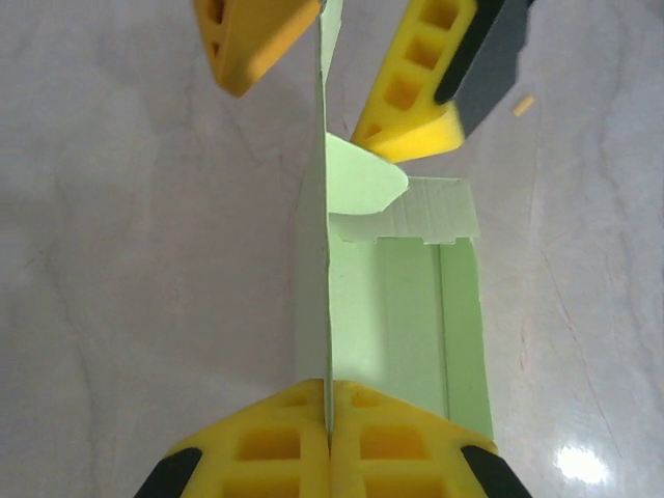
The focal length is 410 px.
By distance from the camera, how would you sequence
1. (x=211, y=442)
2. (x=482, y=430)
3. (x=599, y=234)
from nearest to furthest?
(x=211, y=442), (x=482, y=430), (x=599, y=234)

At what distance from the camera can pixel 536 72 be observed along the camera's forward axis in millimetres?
314

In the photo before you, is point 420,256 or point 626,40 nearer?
point 420,256

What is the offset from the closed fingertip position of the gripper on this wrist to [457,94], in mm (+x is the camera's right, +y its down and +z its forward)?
(36, -79, 21)

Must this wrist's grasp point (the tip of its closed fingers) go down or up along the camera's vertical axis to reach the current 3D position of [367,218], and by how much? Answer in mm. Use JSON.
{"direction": "up", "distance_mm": 52}

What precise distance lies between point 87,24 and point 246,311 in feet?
0.93

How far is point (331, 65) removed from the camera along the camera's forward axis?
0.32m

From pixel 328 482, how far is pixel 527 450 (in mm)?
252

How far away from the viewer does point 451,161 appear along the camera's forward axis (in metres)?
0.30

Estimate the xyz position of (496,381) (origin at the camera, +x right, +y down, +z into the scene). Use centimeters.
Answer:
(11.1, 8.5, 26.4)

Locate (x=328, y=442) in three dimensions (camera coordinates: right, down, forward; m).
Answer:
(0.000, 0.031, 0.065)

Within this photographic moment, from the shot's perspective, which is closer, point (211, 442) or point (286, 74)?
point (211, 442)

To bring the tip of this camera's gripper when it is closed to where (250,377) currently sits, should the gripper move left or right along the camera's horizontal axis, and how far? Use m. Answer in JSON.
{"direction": "left", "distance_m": 0.051}

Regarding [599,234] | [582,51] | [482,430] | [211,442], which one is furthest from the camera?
[582,51]

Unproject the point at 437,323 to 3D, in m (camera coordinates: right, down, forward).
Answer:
(0.071, 0.046, 0.259)

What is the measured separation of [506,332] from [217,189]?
0.747 feet

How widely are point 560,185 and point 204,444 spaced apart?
0.31 metres

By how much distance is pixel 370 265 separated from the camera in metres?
0.26

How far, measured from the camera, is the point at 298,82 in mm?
322

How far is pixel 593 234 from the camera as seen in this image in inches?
11.14

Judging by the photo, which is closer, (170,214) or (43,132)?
(170,214)

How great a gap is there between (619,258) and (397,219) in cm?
17.9

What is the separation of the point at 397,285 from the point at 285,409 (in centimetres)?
19.2

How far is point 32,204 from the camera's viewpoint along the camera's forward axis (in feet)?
1.01

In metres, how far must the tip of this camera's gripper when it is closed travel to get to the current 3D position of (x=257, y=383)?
0.19

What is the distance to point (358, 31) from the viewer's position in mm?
330

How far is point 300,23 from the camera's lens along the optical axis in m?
0.18
